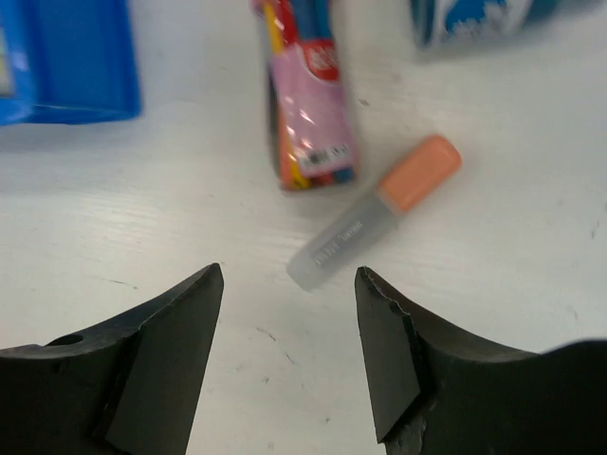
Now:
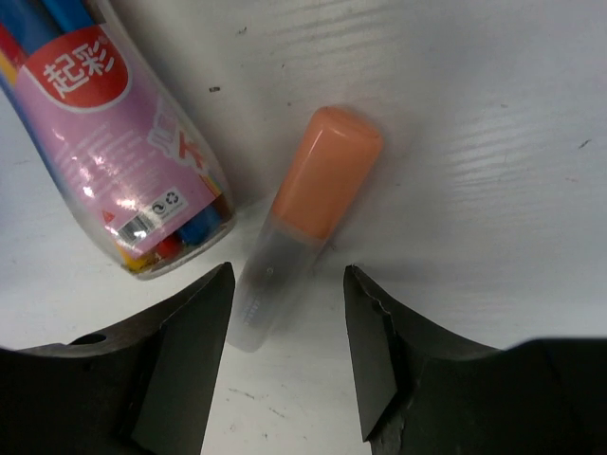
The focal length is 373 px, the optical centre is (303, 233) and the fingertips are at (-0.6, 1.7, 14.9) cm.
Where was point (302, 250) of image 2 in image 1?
[386, 217]
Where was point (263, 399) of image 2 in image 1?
[282, 342]
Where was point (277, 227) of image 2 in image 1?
[378, 196]
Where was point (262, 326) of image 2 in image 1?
[327, 270]
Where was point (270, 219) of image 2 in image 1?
[373, 190]
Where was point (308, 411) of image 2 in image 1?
[318, 360]
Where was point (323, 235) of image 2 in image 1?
[406, 209]
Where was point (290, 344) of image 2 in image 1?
[331, 295]
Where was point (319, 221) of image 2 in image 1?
[409, 199]
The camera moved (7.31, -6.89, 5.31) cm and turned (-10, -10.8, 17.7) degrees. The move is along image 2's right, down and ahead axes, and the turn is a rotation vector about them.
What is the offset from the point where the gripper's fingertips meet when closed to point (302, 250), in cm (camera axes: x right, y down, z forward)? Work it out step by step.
In image 1: (386, 217)
Lens distortion: small
Without the rotation = (386, 217) rotated by (10, 10.8, -17.7) degrees = (446, 110)
Disparity in x = 446 - 302 = 144 px
Pixels from centre = 446 - 303 = 143 px
Depth = (focal length × move right - pixels from centre × move ahead) / disparity = (373 × 7.31 - 143 × 5.31) / 144 = (2726.63 - 759.33) / 144 = 1967.3 / 144 = 13.7 cm
Right of the camera = (x - centre x) × depth / focal length = (302 - 303) × 13.7 / 373 = 0.0 cm
Down from the camera = (y - centre y) × depth / focal length = (250 - 233) × 13.7 / 373 = 0.6 cm
From the fingertips = (right, down, depth) - fingertips = (0.0, 0.6, 13.7) - (-0.6, 1.7, 14.9) = (0.6, -1.1, -1.2) cm
Is that point where the fingertips would close? maybe
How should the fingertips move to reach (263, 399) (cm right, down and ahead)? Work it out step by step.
In image 1: (282, 342)
Lens distortion: small
Without the rotation = (282, 342) rotated by (10, 10.8, -17.7) degrees = (375, 266)
Disparity in y = 266 - 399 = -133 px
Pixels from centre = 266 - 233 = 33 px
Depth = (focal length × move down - pixels from centre × move ahead) / disparity = (373 × (-6.89) - 33 × 5.31) / (-133) = (-2569.97 - 175.23) / (-133) = -2745.2 / (-133) = 20.6 cm
Right of the camera ≈ -2.3 cm
Down from the camera ≈ 9.3 cm
From the fingertips = (right, down, depth) - fingertips = (-2.3, 9.3, 20.6) - (-0.6, 1.7, 14.9) = (-1.7, 7.6, 5.7) cm
Is that point where the fingertips would close? no
